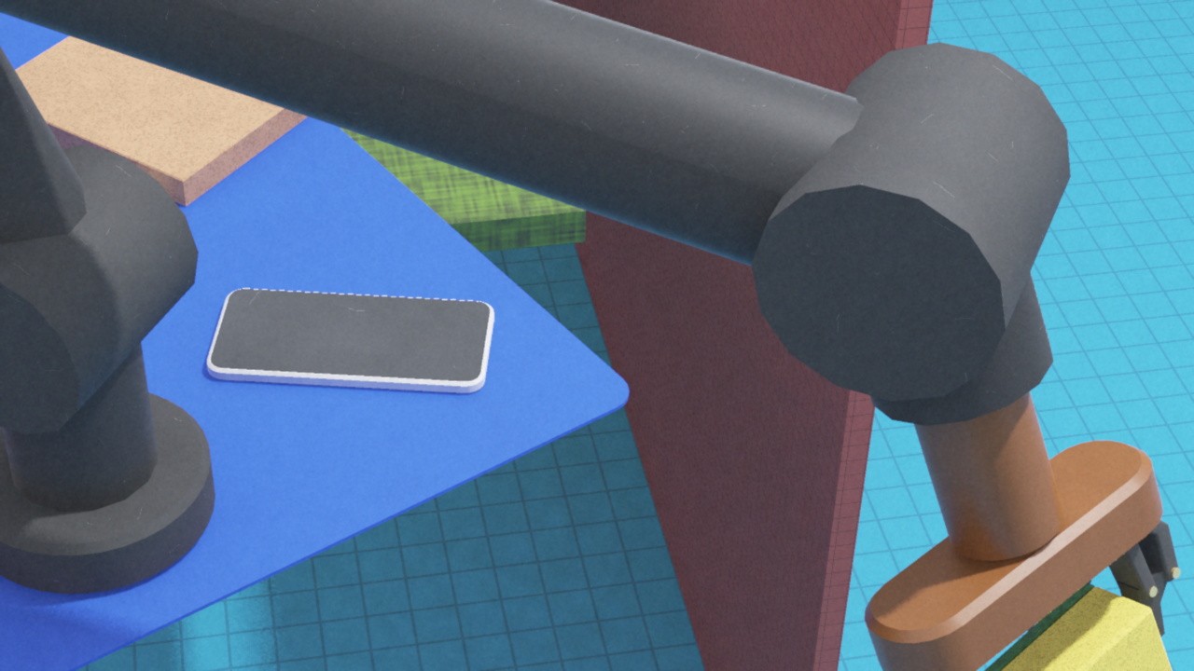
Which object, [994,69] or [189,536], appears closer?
[994,69]

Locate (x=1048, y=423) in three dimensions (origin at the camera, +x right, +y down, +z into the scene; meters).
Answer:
(0.495, 0.097, 2.336)

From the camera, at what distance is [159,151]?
1319mm

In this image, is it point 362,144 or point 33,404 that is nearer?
point 33,404

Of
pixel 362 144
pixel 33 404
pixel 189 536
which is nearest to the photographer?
pixel 33 404

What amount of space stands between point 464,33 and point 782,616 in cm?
98.7

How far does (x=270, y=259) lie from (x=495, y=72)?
19.41 inches

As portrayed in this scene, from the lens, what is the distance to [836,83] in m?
1.408

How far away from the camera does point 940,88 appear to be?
0.795m

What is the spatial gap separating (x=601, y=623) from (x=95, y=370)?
3.854 feet

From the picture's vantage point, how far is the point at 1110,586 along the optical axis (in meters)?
2.148

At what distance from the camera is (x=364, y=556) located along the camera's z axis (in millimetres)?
2156

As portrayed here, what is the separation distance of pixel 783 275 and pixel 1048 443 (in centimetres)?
159.0

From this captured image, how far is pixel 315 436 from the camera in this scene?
115.2 cm

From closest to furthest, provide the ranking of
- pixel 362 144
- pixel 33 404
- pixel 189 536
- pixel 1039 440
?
pixel 1039 440 < pixel 33 404 < pixel 189 536 < pixel 362 144

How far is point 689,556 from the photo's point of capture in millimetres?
2067

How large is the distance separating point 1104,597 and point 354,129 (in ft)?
1.241

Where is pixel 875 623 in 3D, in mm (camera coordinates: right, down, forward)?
(111, 115, 850)

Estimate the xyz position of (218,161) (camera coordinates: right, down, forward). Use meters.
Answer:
(-0.234, -0.108, 1.320)

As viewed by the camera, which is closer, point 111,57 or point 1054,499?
point 1054,499

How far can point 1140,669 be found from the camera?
907 mm

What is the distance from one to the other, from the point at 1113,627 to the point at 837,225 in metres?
0.253

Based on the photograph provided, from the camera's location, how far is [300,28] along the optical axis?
822 millimetres
